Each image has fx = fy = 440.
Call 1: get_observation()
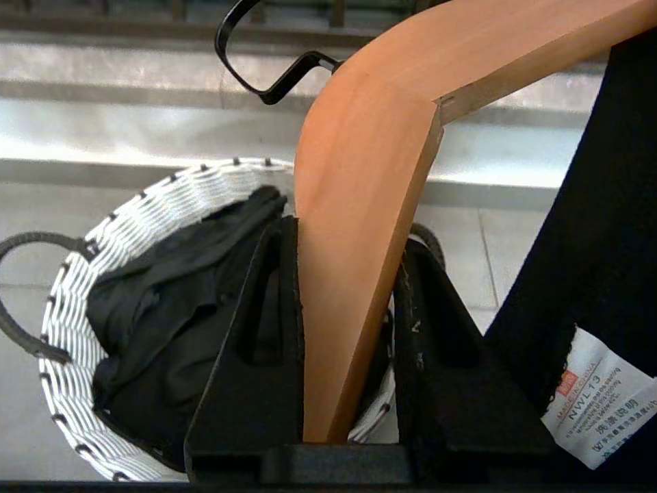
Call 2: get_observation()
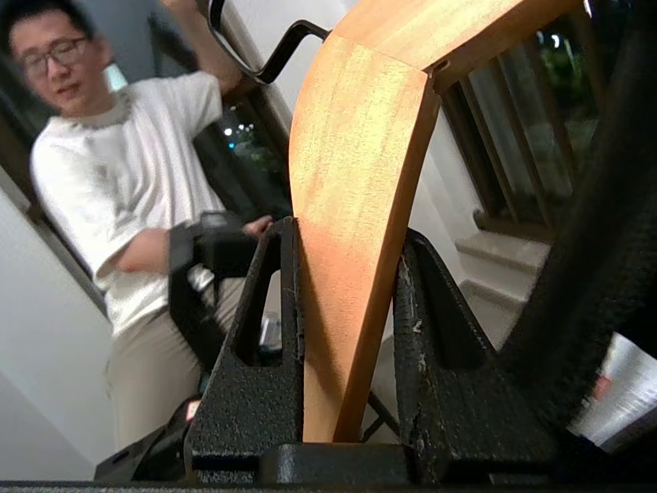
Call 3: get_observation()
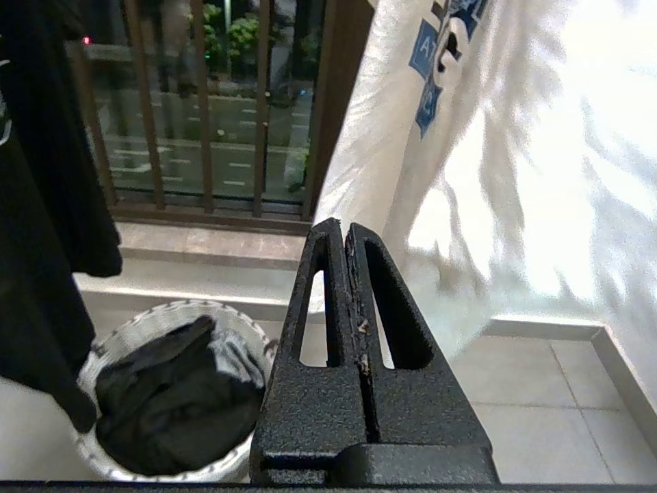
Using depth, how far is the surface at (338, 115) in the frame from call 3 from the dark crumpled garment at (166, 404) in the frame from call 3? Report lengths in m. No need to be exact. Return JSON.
{"answer_m": 0.69}

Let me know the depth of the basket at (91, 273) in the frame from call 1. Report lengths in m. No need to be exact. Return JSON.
{"answer_m": 0.48}

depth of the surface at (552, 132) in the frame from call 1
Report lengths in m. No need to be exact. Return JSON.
{"answer_m": 0.82}

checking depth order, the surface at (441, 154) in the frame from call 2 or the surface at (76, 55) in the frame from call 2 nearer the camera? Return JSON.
{"answer": "surface at (76, 55) in the frame from call 2"}

